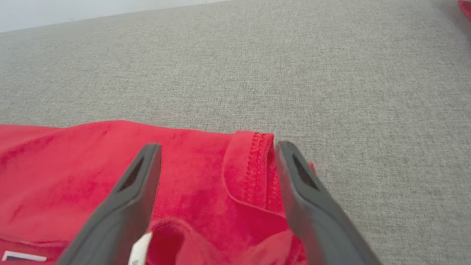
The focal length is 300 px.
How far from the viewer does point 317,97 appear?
20.3 centimetres

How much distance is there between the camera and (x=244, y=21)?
303 mm

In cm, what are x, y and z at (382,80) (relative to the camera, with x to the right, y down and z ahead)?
(10.2, -3.6, 20.6)

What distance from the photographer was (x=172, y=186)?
0.508 ft

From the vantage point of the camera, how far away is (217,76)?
23.5 centimetres

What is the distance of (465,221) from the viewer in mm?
139

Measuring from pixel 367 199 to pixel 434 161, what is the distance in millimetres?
44

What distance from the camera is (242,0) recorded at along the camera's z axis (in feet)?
1.182

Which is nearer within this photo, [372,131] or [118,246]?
[118,246]

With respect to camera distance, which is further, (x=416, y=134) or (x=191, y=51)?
(x=191, y=51)

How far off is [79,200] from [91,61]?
171 millimetres

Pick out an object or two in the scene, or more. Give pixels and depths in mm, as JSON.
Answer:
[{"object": "bunched red hem", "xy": [228, 253], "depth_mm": 132}]

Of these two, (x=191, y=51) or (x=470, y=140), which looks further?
(x=191, y=51)

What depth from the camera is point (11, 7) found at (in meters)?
0.595

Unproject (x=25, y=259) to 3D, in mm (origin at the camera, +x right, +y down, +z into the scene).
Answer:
(-115, 70, 159)

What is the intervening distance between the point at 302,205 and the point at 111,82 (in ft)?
0.732

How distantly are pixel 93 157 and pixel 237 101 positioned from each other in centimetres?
10.1

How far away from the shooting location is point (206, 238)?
136mm
